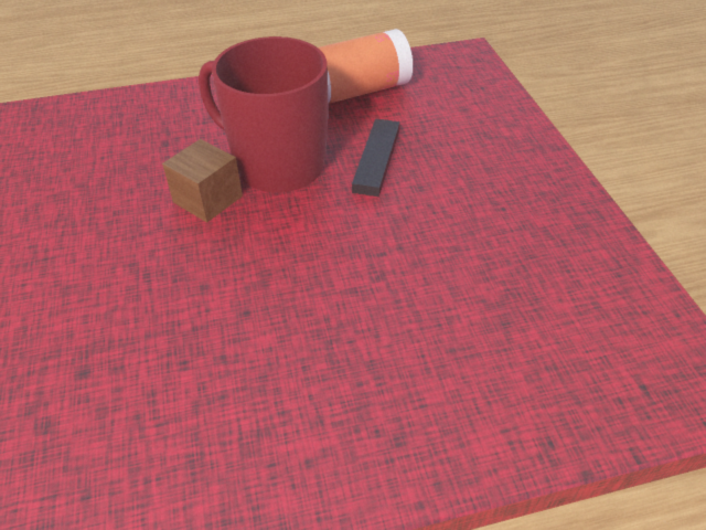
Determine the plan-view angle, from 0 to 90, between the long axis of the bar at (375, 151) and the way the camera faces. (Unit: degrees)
About 14 degrees
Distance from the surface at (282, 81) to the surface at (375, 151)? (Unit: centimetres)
About 10.3 centimetres
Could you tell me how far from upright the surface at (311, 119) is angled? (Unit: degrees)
About 2 degrees
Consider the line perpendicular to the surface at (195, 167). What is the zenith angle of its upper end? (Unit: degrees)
About 0 degrees
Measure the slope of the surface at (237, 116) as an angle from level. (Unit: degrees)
About 89 degrees
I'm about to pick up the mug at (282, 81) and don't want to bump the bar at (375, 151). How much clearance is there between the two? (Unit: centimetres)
About 3.1 centimetres
